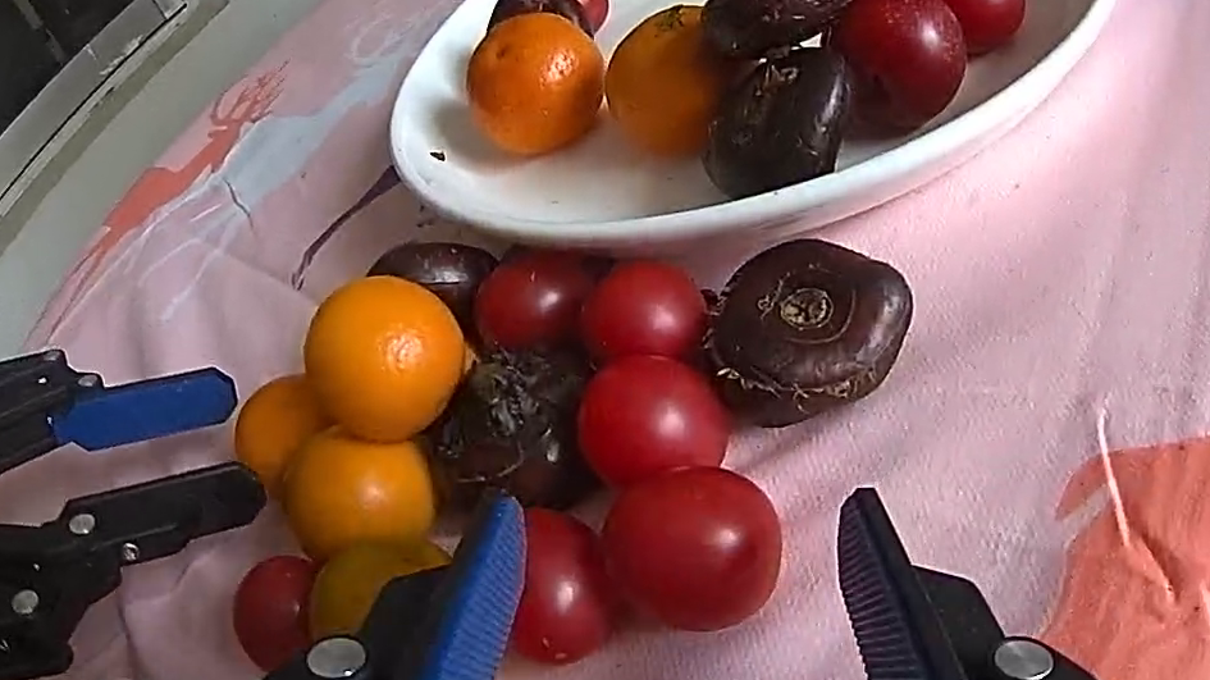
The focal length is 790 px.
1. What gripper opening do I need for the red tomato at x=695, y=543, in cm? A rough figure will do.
About 3 centimetres
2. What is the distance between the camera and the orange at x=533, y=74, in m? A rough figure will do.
About 0.23 metres
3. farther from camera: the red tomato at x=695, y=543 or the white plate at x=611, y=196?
The white plate
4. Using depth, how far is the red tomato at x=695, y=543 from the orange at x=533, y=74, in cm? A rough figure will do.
About 16 centimetres
